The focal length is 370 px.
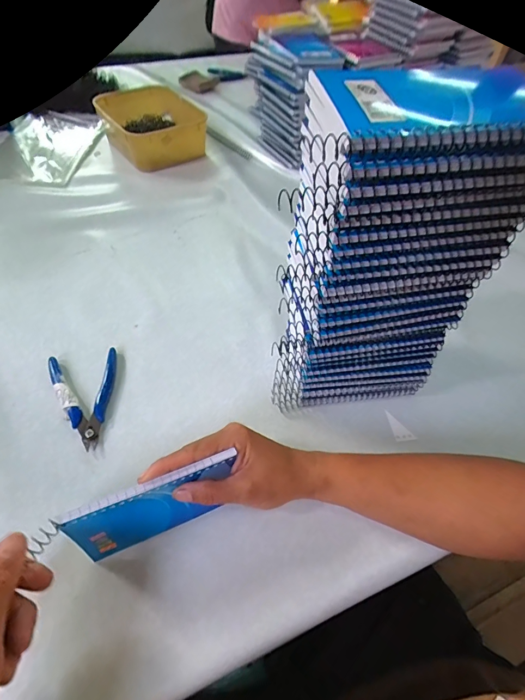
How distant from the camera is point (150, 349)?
16.97 inches

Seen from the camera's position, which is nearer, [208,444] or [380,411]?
[208,444]

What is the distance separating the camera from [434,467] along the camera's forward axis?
0.993 feet

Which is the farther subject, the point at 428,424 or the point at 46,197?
the point at 46,197

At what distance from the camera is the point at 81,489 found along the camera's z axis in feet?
1.092

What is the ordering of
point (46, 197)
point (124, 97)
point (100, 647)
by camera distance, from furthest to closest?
point (124, 97) > point (46, 197) > point (100, 647)

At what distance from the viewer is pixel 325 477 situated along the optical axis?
0.302m

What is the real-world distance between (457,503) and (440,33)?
2.387 feet

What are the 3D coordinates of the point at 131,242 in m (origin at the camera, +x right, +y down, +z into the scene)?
(-0.195, -0.160, 0.549)

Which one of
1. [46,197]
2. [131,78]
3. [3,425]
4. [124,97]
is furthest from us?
[131,78]

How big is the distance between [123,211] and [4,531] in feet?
1.562

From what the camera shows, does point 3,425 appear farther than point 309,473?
Yes

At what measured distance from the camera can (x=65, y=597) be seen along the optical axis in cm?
28.7

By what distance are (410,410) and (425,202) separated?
0.249m

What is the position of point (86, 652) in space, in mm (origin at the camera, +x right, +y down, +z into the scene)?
(-128, 220, 268)

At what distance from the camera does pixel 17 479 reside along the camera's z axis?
0.338 metres

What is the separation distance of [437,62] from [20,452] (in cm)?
84.8

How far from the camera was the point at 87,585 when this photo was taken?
0.292m

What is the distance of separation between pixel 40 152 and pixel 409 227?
2.563 ft

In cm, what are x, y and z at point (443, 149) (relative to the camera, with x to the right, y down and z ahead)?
(9.0, -10.0, 18.4)

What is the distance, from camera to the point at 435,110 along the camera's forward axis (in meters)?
0.546

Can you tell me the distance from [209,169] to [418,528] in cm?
66.6

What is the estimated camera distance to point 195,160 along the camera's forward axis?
2.339 feet
